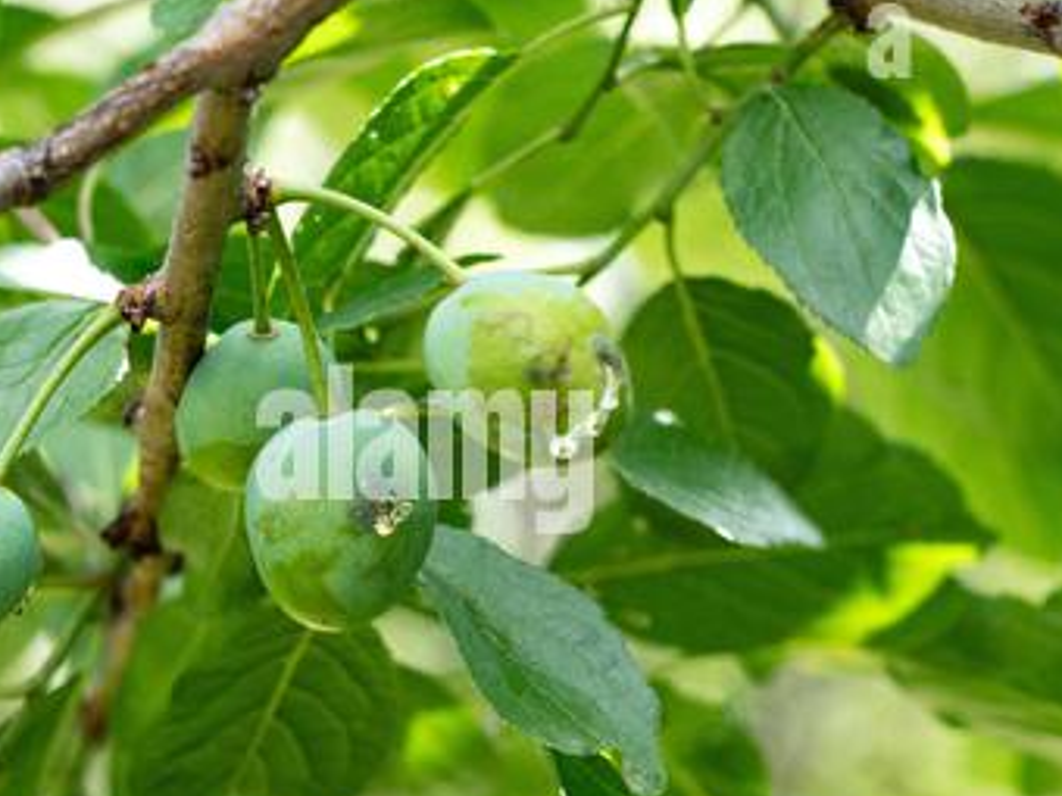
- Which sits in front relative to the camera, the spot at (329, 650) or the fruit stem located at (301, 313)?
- The fruit stem located at (301, 313)
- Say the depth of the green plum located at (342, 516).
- 37.0 centimetres
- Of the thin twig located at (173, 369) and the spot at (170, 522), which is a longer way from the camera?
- The spot at (170, 522)
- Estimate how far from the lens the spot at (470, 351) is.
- 38.0 centimetres
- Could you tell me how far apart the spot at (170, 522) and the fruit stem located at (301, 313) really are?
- 10.3 centimetres
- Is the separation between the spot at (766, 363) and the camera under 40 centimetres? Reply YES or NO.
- NO
